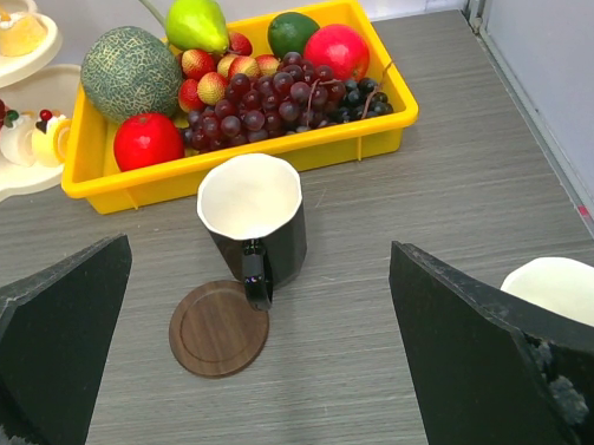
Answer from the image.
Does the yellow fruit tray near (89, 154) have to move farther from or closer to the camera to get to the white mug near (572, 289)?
closer
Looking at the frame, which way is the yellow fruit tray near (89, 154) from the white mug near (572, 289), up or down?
up
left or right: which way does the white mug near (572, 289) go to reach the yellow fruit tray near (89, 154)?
left
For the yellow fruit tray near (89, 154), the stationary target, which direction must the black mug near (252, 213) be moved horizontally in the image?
left
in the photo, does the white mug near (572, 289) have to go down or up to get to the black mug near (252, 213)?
up
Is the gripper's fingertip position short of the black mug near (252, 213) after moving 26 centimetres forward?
no
